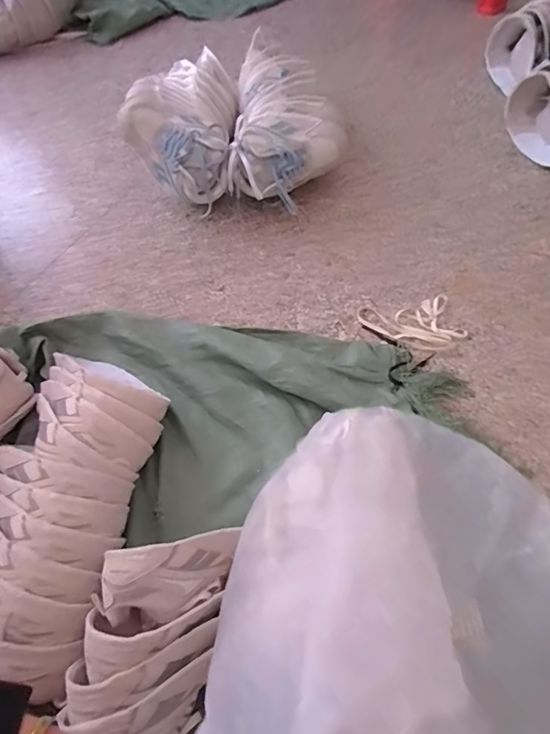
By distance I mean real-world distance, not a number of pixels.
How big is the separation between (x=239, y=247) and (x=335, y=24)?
1006 millimetres

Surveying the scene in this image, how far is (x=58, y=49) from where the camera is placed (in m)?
1.27

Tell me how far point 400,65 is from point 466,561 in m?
1.38

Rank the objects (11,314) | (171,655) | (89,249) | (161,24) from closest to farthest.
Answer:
(171,655)
(11,314)
(89,249)
(161,24)

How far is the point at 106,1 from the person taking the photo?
53.87 inches

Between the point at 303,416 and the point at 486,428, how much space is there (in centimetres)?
30.0

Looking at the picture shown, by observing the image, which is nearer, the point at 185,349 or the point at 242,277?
the point at 185,349

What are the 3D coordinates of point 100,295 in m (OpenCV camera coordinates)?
(-0.341, -0.140, 0.848)

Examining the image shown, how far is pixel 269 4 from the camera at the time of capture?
1.41m

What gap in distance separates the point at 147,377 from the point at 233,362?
0.502 ft

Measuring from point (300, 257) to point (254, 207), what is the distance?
0.602 feet

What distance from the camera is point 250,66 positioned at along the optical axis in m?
0.96

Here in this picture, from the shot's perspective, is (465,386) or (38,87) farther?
(38,87)

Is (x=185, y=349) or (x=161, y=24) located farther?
(x=161, y=24)

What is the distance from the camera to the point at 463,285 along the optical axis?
2.787 ft

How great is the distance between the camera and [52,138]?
1080 mm

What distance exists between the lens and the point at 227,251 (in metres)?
0.90

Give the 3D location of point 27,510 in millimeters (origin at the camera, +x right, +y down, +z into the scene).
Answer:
(-306, 177, 534)

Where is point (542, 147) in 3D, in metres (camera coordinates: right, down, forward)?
(0.622, -0.509, 1.004)

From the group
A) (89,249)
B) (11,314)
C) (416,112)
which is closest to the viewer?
(11,314)

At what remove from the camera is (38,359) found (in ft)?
2.38

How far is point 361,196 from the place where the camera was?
98.0 centimetres

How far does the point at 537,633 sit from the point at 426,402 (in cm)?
32.0
